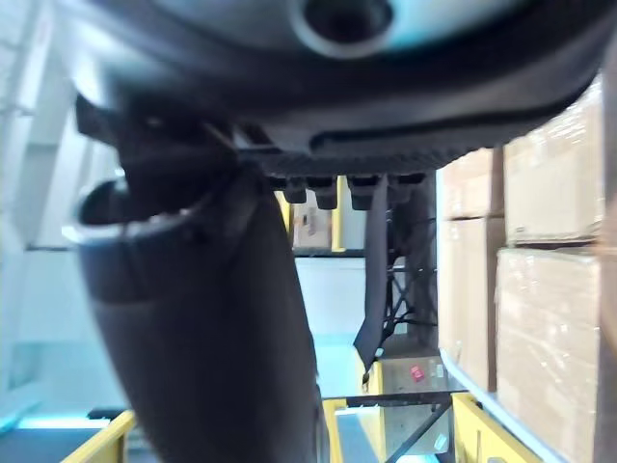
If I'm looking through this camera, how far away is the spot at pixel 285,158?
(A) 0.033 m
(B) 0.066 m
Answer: B
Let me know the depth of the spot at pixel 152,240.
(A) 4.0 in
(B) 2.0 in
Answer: B
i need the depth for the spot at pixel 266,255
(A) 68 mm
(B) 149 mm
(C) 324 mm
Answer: A
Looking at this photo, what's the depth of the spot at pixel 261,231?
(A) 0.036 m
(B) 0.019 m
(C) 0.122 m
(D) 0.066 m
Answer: D
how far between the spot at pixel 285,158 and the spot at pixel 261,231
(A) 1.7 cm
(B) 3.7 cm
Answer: A
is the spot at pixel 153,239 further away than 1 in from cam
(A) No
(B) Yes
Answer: B
